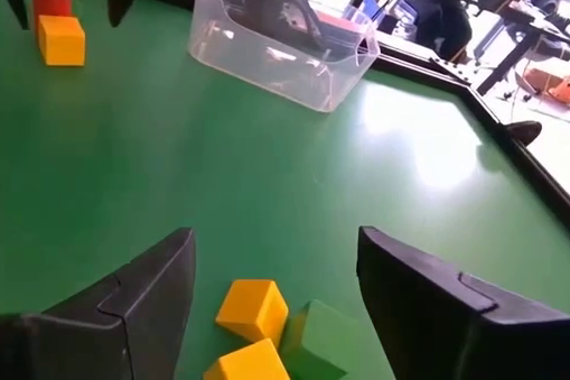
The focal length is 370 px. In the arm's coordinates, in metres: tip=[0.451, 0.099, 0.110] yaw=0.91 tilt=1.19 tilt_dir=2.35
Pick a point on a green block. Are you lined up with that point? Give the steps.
Green block: pixel (320, 346)
Spot straight below the gripper: (193, 370)
Gap right in the picture ≈ 0.057 m
Gap up in the picture ≈ 0.008 m
Picture right, in the arm's axes = (cos(yaw), sin(yaw)) = (cos(0.91), sin(0.91)) = (0.614, 0.790)
Picture up, in the arm's axes = (-sin(yaw), cos(yaw)) = (-0.790, 0.614)
Move = gap right × picture right + gap up × picture up = 0.057 × (0.614, 0.790) + 0.008 × (-0.790, 0.614) = (0.029, 0.050) m
New position = tip + move = (0.451, 0.099) + (0.029, 0.050) = (0.480, 0.149) m
Distance to move = √(0.029² + 0.050²) = 0.058 m
Lined up (within 0.02 m)? 0.058 ≥ 0.02, so no
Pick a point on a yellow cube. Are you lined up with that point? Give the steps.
Yellow cube: pixel (253, 363)
Spot straight below the gripper: (193, 370)
Gap right in the picture ≈ 0.021 m
Gap up in the picture ≈ -0.005 m
Picture right, in the arm's axes = (cos(yaw), sin(yaw)) = (cos(0.91), sin(0.91)) = (0.614, 0.790)
Picture up, in the arm's axes = (-sin(yaw), cos(yaw)) = (-0.790, 0.614)
Move = gap right × picture right + gap up × picture up = 0.021 × (0.614, 0.790) + (-0.005) × (-0.790, 0.614) = (0.017, 0.014) m
New position = tip + move = (0.451, 0.099) + (0.017, 0.014) = (0.468, 0.113) m
Distance to move = √(0.017² + 0.014²) = 0.022 m
Lined up (within 0.02 m)? 0.022 ≥ 0.02, so no
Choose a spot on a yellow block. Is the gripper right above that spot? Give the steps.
Yellow block: pixel (253, 312)
Spot straight below the gripper: (193, 370)
Gap right in the picture ≈ 0.025 m
Gap up in the picture ≈ 0.026 m
Picture right, in the arm's axes = (cos(yaw), sin(yaw)) = (cos(0.91), sin(0.91)) = (0.614, 0.790)
Picture up, in the arm's axes = (-sin(yaw), cos(yaw)) = (-0.790, 0.614)
Move = gap right × picture right + gap up × picture up = 0.025 × (0.614, 0.790) + 0.026 × (-0.790, 0.614) = (-0.005, 0.036) m
New position = tip + move = (0.451, 0.099) + (-0.005, 0.036) = (0.446, 0.135) m
Distance to move = √((-0.005)² + 0.036²) = 0.036 m
Lined up (within 0.02 m)? 0.036 ≥ 0.02, so no
